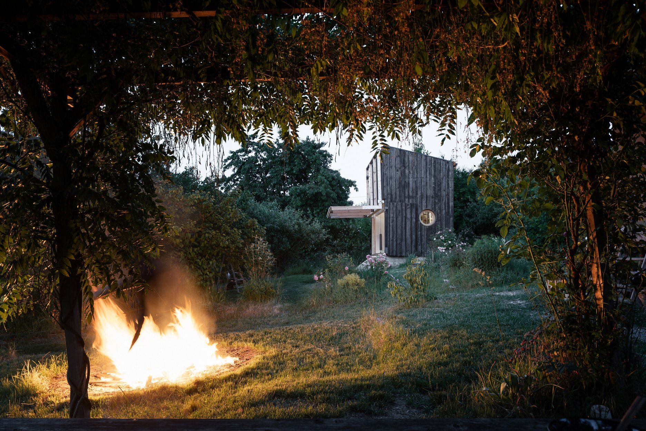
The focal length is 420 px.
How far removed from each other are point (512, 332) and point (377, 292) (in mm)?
4062

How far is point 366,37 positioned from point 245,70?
0.70 m

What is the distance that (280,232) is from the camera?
15.9m

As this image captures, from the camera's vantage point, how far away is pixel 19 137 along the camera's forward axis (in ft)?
10.6

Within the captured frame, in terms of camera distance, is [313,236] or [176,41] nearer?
[176,41]

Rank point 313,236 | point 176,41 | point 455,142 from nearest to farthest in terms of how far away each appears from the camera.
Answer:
point 176,41, point 455,142, point 313,236

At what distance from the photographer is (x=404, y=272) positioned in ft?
36.5

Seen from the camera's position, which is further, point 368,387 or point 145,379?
point 145,379

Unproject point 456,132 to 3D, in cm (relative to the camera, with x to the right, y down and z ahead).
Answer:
(96, -60, 304)

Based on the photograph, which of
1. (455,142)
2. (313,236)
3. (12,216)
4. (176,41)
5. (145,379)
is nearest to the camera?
(12,216)

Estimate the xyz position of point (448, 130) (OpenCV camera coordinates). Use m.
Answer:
(0.93, -0.63, 3.12)

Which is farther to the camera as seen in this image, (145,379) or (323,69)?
(145,379)

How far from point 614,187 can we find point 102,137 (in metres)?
3.15

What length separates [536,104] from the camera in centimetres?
277

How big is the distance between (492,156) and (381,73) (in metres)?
0.97

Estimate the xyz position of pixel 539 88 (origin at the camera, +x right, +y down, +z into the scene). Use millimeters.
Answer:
(1265, -742, 2465)

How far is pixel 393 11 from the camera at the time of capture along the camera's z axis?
2.19 meters

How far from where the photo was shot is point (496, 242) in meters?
10.7

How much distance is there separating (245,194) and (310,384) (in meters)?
10.2

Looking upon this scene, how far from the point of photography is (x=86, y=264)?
7.52 ft

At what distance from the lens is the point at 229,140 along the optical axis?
3537mm

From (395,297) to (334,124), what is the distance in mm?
5944

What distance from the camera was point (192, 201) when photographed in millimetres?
7844
